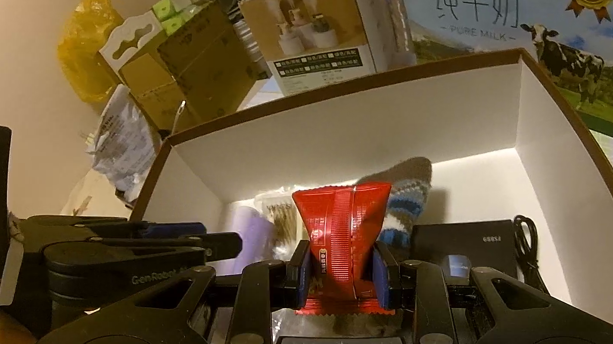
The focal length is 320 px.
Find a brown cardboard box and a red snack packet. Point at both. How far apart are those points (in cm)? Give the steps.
Brown cardboard box: at (202, 67), depth ≈ 98.8 cm
Red snack packet: at (343, 218), depth ≈ 13.1 cm
Offset in the image plane ≈ 60.7 cm
Depth offset = 98.8 - 13.1 = 85.7 cm
Distance = √(offset in the image plane² + depth offset²) = √(60.7² + 85.7²) = 105.0 cm
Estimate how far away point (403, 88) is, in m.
0.247
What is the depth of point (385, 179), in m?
0.264
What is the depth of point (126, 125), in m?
0.863
